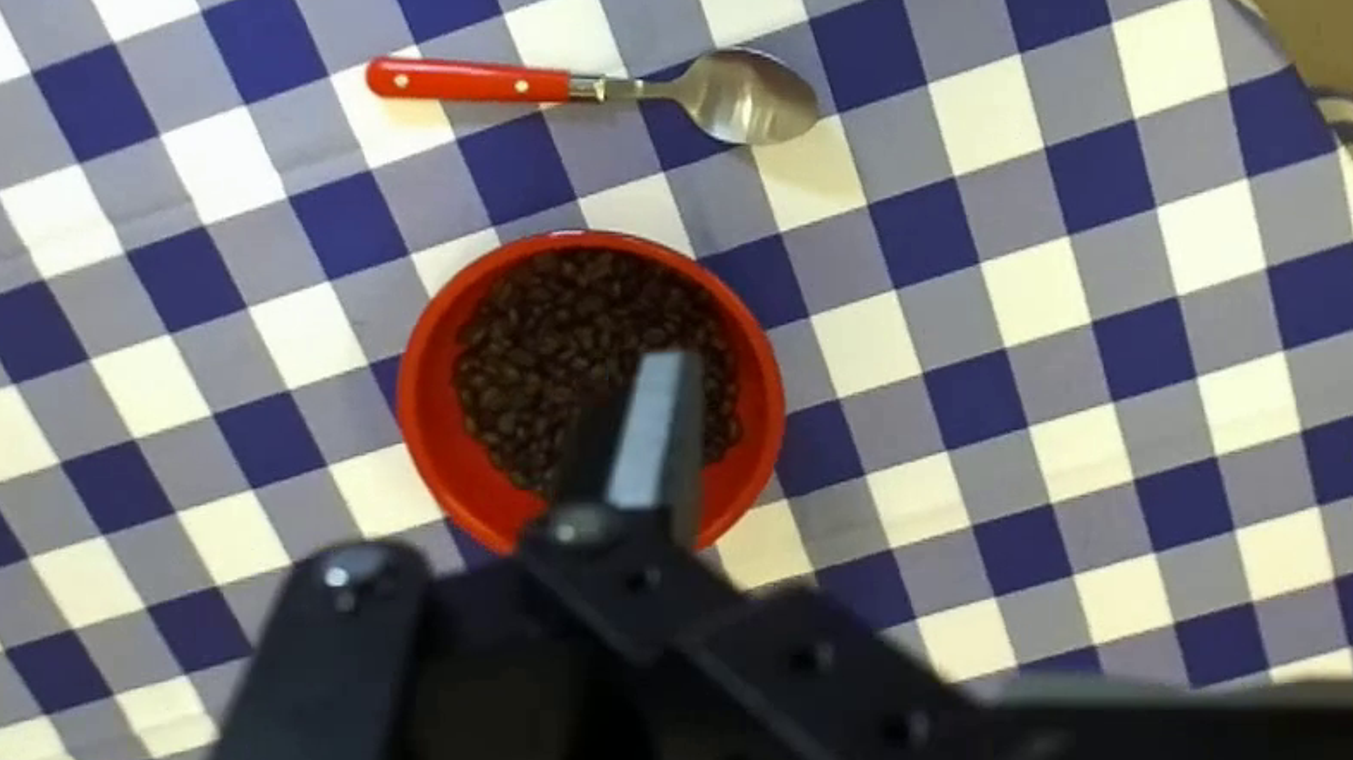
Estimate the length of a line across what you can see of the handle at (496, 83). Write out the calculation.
True size ~ 8.6 cm
Edge pixels: (366, 75), (570, 89)
Size in the image = sqrt((570 - 366)**2 + (89 - 75)**2) = 204 px
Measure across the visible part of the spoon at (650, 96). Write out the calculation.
True size ~ 18.5 cm
Edge pixels: (379, 96), (814, 96)
Size in the image = 814 - 379 = 435 px
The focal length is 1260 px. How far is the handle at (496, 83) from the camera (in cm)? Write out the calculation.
Distance from the camera = focal length * true size / size in the image = 1260 * 8.6 / 204 = 53.1 cm
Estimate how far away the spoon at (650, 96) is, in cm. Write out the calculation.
Distance from the camera = focal length * true size / size in the image = 1260 * 18.5 / 435 = 53.6 cm
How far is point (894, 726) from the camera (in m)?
0.08
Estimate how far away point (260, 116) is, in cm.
54.8
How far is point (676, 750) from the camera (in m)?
0.10
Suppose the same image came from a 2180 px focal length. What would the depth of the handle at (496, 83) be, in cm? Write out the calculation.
Distance from the camera = focal length * true size / size in the image = 2180 * 8.6 / 204 = 91.9 cm
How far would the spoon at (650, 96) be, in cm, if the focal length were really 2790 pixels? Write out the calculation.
Distance from the camera = focal length * true size / size in the image = 2790 * 18.5 / 435 = 118.7 cm
